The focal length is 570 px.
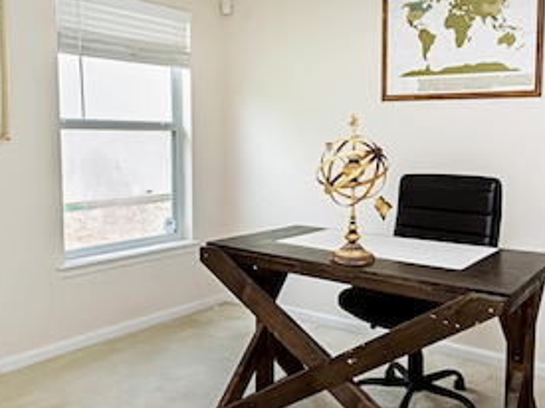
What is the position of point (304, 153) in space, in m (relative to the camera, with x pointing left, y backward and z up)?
(-0.23, -3.75, 0.34)

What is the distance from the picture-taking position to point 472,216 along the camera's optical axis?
2.45 metres

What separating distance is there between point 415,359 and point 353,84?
67.4 inches

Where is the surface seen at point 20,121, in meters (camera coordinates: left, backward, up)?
(1.31, -3.10, 0.44)

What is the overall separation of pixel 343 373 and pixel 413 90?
1808 millimetres

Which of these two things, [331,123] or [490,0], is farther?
[331,123]

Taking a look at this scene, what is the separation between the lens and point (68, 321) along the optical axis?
3.39 m

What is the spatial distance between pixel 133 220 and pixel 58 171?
0.65m

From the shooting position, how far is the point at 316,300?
3843mm

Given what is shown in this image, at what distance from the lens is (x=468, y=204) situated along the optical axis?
2.48 metres

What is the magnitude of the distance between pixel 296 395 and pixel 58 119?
2.05m

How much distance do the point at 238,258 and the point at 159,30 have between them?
201 cm

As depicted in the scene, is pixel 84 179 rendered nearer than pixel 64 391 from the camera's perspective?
No

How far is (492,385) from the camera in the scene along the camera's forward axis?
278 centimetres

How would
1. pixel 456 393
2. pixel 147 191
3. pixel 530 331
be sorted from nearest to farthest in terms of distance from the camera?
1. pixel 530 331
2. pixel 456 393
3. pixel 147 191

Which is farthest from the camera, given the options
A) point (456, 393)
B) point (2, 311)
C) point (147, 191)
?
point (147, 191)

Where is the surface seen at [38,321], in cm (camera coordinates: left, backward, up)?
(127, -327, -64)

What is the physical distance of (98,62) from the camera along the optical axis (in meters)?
3.45

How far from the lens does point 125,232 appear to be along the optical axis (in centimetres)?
374

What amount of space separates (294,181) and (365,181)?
5.78ft

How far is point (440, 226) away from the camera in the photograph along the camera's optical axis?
8.38 ft

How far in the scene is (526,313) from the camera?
6.11ft

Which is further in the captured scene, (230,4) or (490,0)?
(230,4)
